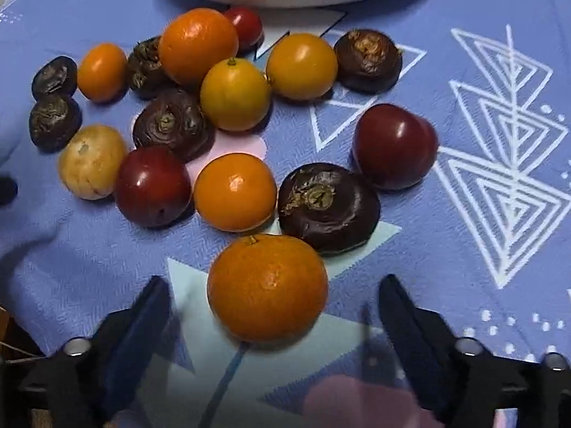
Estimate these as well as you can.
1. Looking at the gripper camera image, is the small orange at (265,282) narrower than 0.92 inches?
No.
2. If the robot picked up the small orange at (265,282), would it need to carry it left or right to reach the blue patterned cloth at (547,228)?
Right.
